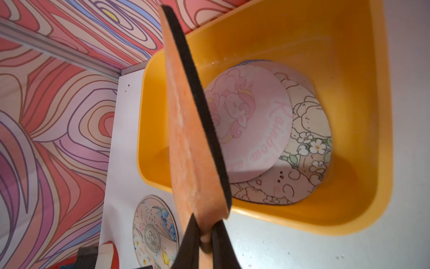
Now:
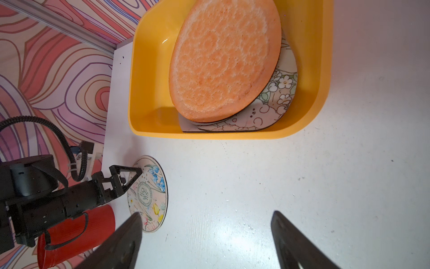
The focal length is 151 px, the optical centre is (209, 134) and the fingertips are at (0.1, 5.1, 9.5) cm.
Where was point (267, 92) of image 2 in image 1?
[296, 155]
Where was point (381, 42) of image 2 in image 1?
out of view
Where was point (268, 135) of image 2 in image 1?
[311, 227]
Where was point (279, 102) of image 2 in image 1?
[312, 169]
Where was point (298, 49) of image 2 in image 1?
[328, 110]
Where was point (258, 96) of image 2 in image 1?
[285, 158]
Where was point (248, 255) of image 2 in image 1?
out of view
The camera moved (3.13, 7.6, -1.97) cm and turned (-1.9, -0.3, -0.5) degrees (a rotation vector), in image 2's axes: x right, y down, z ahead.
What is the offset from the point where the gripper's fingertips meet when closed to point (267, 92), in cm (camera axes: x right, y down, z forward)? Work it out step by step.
Same point in image 1: (296, 155)
Lens distortion: small, but non-square pixels can throw off triangulation
Depth by eye: about 21.8 cm
Right of the camera: about 8.3 cm
Down from the camera: about -5.7 cm
From the fingertips = (right, down, depth) - fingertips = (8.3, -5.7, 21.8) - (0.1, 5.1, 9.5) = (8.2, -10.8, 12.3) cm
Would closing now pinch that exact spot? no
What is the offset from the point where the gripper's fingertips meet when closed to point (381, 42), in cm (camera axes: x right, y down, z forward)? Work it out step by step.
Same point in image 1: out of view, so can't triangulate
Depth by eye: about 16.9 cm
Right of the camera: about 19.4 cm
Down from the camera: about -9.7 cm
From the fingertips = (right, down, depth) - fingertips = (19.4, -9.7, 16.9) - (0.1, 5.1, 9.5) = (19.3, -14.8, 7.4) cm
Would closing now pinch that exact spot? no
